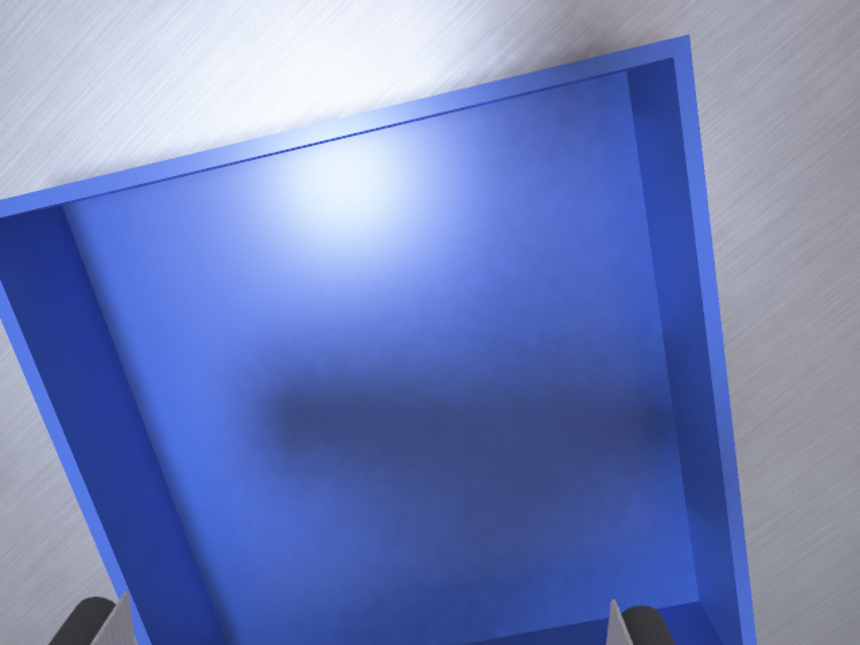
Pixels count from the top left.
Could you work out how far sideways the hand must move to line up with the tray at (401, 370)? Use a full sentence. -> To line the gripper up with the tray, it needs to move 0.002 m to the right.
Could you work out how far sideways the hand must move to line up with point (476, 429)? Use a full sentence. -> To line the gripper up with point (476, 429), it needs to move 0.030 m to the right.
Could you work out how far sideways the hand must move to line up with point (710, 375)? Use a full sentence. -> To line the gripper up with point (710, 375), it needs to move 0.094 m to the right.
Could you work out how far sideways the hand must move to line up with point (708, 296)? Use a full sentence. -> To line the gripper up with point (708, 296), it needs to move 0.090 m to the right.
